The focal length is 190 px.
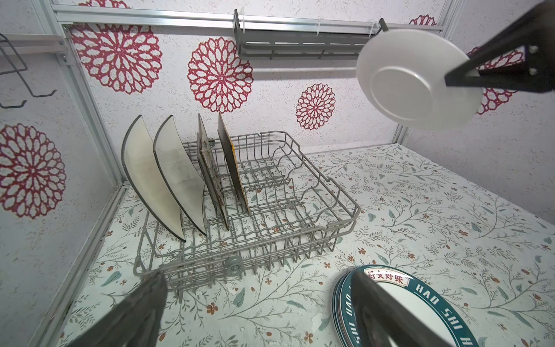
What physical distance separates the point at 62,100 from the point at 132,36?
0.232 metres

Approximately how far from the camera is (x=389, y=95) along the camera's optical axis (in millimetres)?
299

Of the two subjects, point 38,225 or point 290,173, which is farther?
point 290,173

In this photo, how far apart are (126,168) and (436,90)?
0.454 metres

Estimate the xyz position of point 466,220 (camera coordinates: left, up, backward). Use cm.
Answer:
(-54.8, -12.0, -51.3)

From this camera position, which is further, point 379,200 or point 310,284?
point 379,200

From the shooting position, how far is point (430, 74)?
0.800 feet

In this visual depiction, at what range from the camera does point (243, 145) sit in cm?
74.0

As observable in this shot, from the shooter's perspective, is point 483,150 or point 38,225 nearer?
point 38,225

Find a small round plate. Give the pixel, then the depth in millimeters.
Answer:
(405,84), 271 millimeters

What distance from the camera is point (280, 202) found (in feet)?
1.843

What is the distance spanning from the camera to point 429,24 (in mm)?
719

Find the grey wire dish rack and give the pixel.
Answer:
(240, 240)

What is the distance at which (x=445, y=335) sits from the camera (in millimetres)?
294

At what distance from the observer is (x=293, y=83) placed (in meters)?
0.700

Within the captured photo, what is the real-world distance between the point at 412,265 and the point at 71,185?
2.642 ft

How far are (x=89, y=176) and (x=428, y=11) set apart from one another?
123.0 centimetres

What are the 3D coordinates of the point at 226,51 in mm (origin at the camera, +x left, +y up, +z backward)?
(105, 347, -594)

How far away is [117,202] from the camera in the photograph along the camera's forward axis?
1.862 feet
